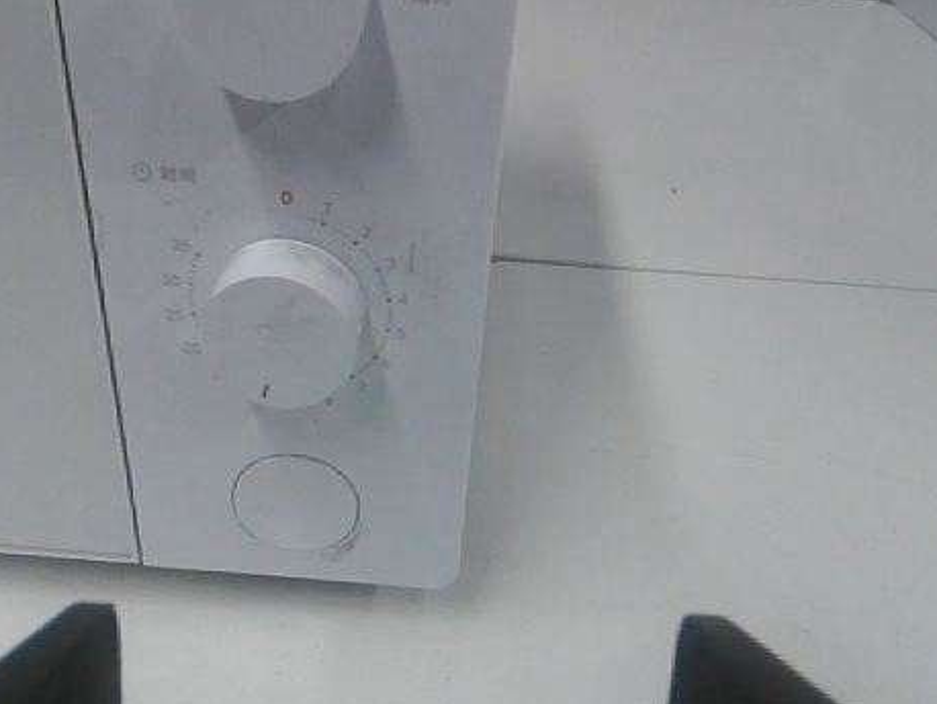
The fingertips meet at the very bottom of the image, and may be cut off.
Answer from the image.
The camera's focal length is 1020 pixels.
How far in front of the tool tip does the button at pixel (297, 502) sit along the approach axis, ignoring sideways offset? About 15.1cm
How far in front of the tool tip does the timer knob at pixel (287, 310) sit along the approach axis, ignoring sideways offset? About 11.9cm
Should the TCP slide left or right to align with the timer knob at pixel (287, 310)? Left
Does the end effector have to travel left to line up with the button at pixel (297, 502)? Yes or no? Yes
